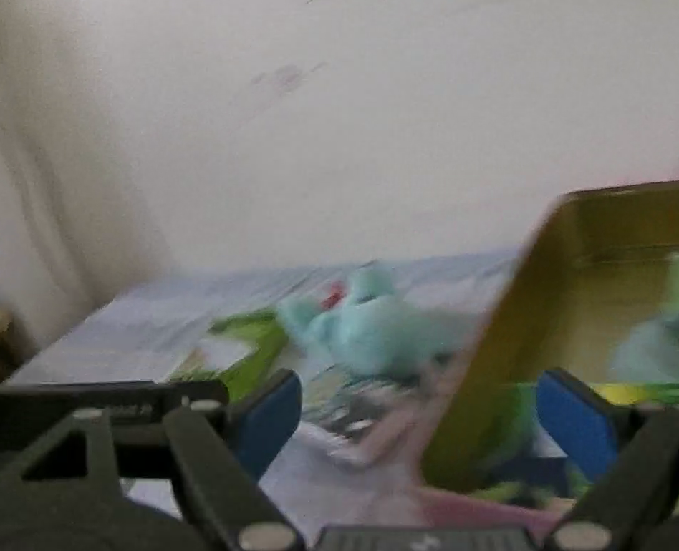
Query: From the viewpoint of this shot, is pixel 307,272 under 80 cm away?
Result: yes
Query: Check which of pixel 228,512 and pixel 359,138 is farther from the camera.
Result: pixel 359,138
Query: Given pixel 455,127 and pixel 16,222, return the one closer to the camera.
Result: pixel 455,127
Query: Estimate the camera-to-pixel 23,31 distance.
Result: 71.2 cm
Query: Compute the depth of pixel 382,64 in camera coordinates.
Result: 47.6 cm
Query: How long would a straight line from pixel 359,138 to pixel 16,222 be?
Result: 68.3 cm
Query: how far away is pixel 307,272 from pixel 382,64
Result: 25.3 cm
